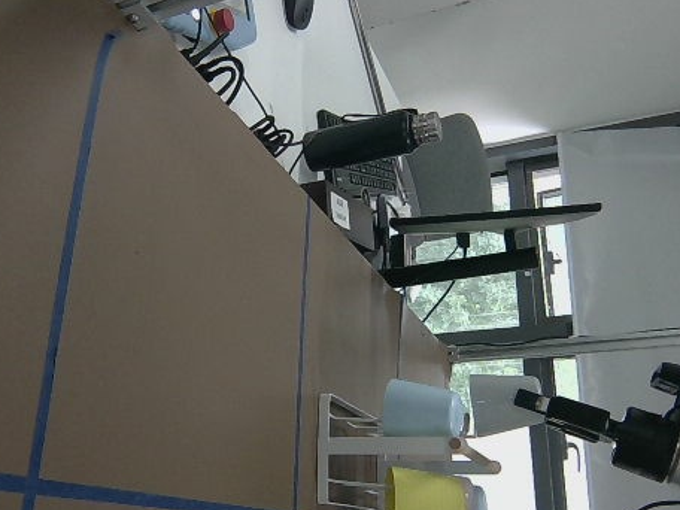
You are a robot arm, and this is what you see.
I need to know which of the spot at pixel column 231, row 413 and the spot at pixel column 400, row 215 is farther from the camera. Tell me briefly.
It would be the spot at pixel column 400, row 215.
From the camera, how far is the spot at pixel column 389, row 354? Measure in centimetres. Tell me briefly.
Depth: 116.5 cm.
What distance separates the spot at pixel column 64, row 203 from the camera? Measure in centimetres. Tell me briefly.
Close to 47.4 cm.
How far back from the lens is the spot at pixel column 133, row 81? Measure in centimetres. Tell me briefly.
The depth is 57.1 cm.
Could you tell me how far apart the spot at pixel column 64, row 203 and the spot at pixel column 218, row 348 really are? Measure in centimetres. Tell me briefly.
Around 22.2 cm.
